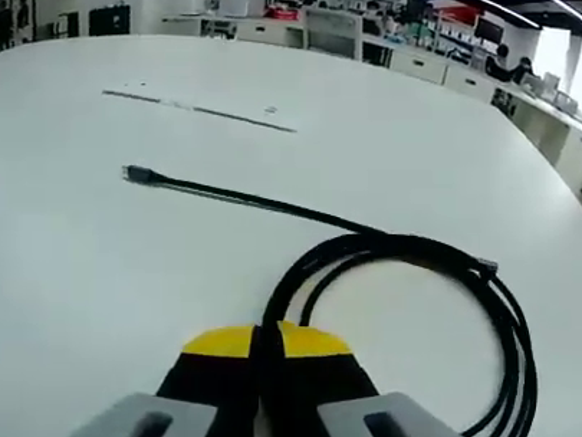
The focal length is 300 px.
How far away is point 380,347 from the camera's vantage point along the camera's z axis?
139 millimetres

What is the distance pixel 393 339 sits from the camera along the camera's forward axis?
0.14 m

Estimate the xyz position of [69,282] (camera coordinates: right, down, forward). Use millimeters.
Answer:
(-120, 38, 133)

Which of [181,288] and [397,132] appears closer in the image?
[181,288]

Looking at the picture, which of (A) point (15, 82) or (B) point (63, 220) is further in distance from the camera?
(A) point (15, 82)

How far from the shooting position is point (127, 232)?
0.559 feet

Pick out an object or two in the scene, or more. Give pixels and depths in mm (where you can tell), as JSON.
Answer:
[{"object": "thin flat strip", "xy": [199, 109], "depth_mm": 338}, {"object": "black Type-C cable", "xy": [423, 276]}, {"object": "white table", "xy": [3, 217]}]

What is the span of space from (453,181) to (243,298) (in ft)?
0.82

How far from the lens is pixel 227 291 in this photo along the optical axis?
15.3cm

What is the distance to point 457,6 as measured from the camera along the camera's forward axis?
4.41m

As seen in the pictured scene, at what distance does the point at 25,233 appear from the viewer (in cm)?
14.7

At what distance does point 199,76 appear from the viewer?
453 mm

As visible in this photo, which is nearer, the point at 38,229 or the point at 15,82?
the point at 38,229

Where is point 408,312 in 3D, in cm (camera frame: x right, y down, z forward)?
(6.7, 5.4, 15.7)

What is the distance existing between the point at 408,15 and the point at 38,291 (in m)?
6.26

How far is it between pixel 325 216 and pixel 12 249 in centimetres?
22.0

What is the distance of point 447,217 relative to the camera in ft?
0.77

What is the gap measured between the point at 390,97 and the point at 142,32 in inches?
109.97
